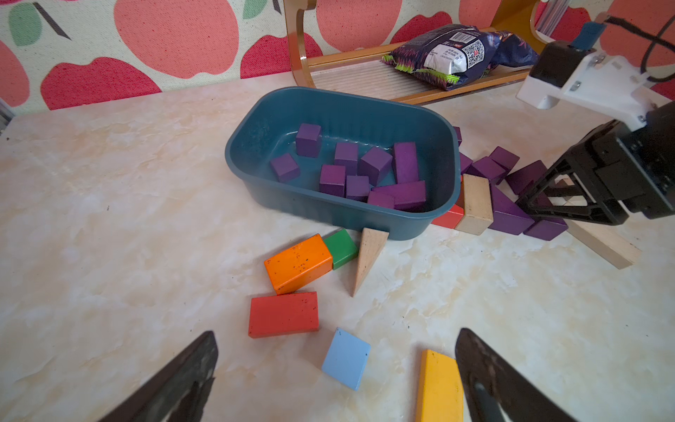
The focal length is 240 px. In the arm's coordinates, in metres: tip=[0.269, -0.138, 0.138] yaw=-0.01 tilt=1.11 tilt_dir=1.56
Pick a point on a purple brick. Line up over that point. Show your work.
Purple brick: at (284, 166)
Spot straight below the gripper: (332, 365)
Offset right in the picture ≈ -0.061 m
Offset up in the picture ≈ 0.205 m
Picture right, in the arm's axes = (cos(yaw), sin(yaw)) = (cos(-0.01), sin(-0.01)) = (1.000, -0.010)
Picture up, in the arm's axes = (-sin(yaw), cos(yaw)) = (0.010, 1.000)
Move = offset right × picture right + offset up × picture up = -0.061 × (1.000, -0.010) + 0.205 × (0.010, 1.000) = (-0.059, 0.206) m
Goal = tip + move = (0.269, -0.138) + (-0.059, 0.206) = (0.210, 0.068) m
Distance to move = √((-0.059)² + 0.206²) = 0.214 m
Already lined up (within 0.02 m)? 0.214 ≥ 0.02, so no
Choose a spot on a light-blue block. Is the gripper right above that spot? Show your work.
Light-blue block: at (345, 359)
Spot straight below the gripper: (332, 365)
Offset right in the picture ≈ 0.011 m
Offset up in the picture ≈ 0.004 m
Picture right, in the arm's axes = (cos(yaw), sin(yaw)) = (cos(-0.01), sin(-0.01)) = (1.000, -0.010)
Picture up, in the arm's axes = (-sin(yaw), cos(yaw)) = (0.010, 1.000)
Move = offset right × picture right + offset up × picture up = 0.011 × (1.000, -0.010) + 0.004 × (0.010, 1.000) = (0.011, 0.004) m
Goal = tip + move = (0.269, -0.138) + (0.011, 0.004) = (0.280, -0.134) m
Distance to move = √(0.011² + 0.004²) = 0.012 m
Lined up (within 0.02 m)? 0.012 < 0.02, so yes
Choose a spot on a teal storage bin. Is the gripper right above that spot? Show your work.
Teal storage bin: at (371, 122)
Spot straight below the gripper: (332, 365)
Offset right in the picture ≈ 0.052 m
Offset up in the picture ≈ 0.262 m
Picture right, in the arm's axes = (cos(yaw), sin(yaw)) = (cos(-0.01), sin(-0.01)) = (1.000, -0.010)
Picture up, in the arm's axes = (-sin(yaw), cos(yaw)) = (0.010, 1.000)
Move = offset right × picture right + offset up × picture up = 0.052 × (1.000, -0.010) + 0.262 × (0.010, 1.000) = (0.055, 0.261) m
Goal = tip + move = (0.269, -0.138) + (0.055, 0.261) = (0.324, 0.123) m
Distance to move = √(0.055² + 0.261²) = 0.267 m
Lined up (within 0.02 m)? 0.267 ≥ 0.02, so no
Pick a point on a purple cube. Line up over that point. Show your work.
Purple cube: at (376, 161)
Spot straight below the gripper: (332, 365)
Offset right in the picture ≈ 0.054 m
Offset up in the picture ≈ 0.198 m
Picture right, in the arm's axes = (cos(yaw), sin(yaw)) = (cos(-0.01), sin(-0.01)) = (1.000, -0.010)
Picture up, in the arm's axes = (-sin(yaw), cos(yaw)) = (0.010, 1.000)
Move = offset right × picture right + offset up × picture up = 0.054 × (1.000, -0.010) + 0.198 × (0.010, 1.000) = (0.056, 0.197) m
Goal = tip + move = (0.269, -0.138) + (0.056, 0.197) = (0.325, 0.059) m
Distance to move = √(0.056² + 0.197²) = 0.205 m
Already lined up (within 0.02 m)? 0.205 ≥ 0.02, so no
